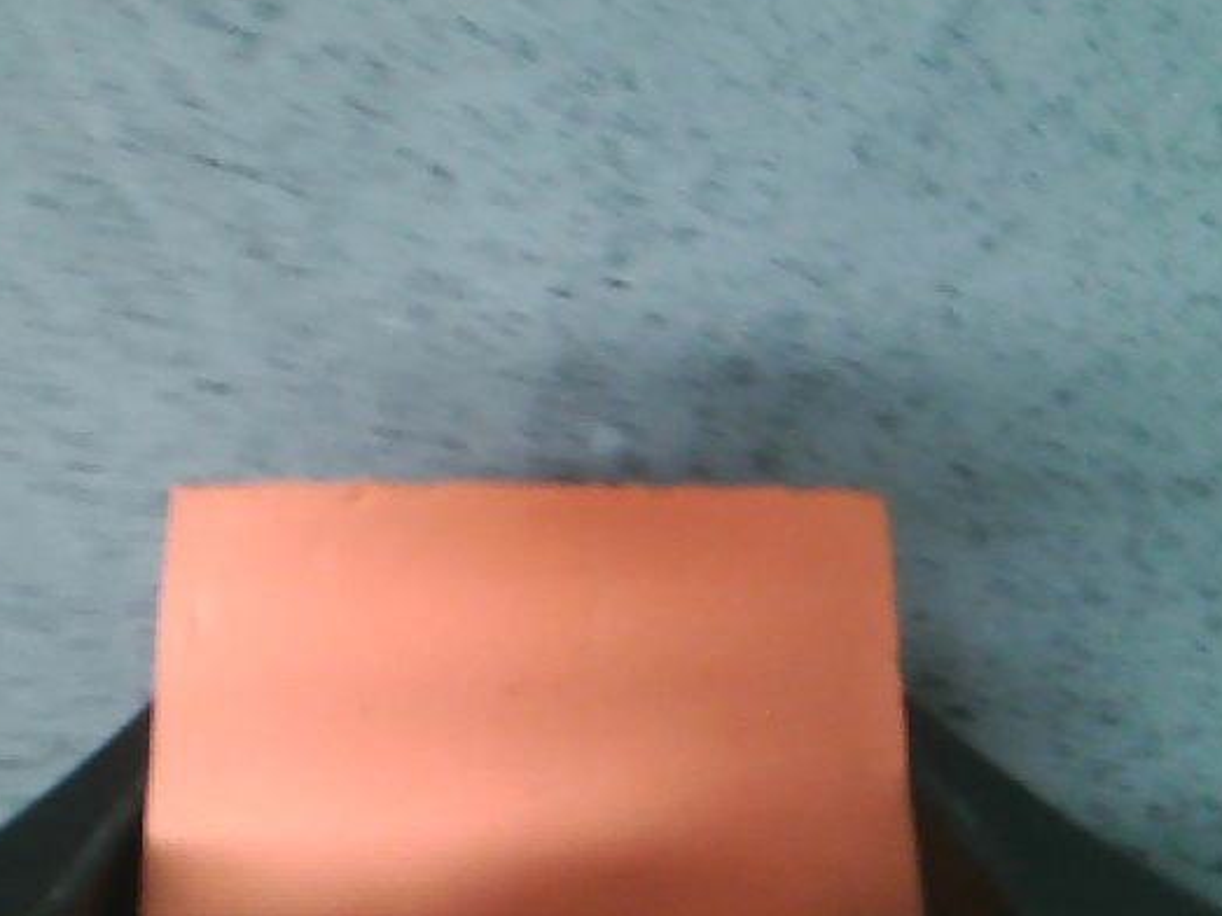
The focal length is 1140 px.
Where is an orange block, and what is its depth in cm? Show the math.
Location: (505, 746)
Edge pixels: (153, 746), (905, 746)
Size in the image = 905 - 153 = 752 px
Physical size ≈ 5.5 cm
Distance from the camera = focal length × physical size / size in the image = 1140 × 5.5 / 752 = 8.3 cm
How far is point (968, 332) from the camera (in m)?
0.183
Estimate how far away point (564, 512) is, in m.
0.089
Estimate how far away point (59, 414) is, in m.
0.173
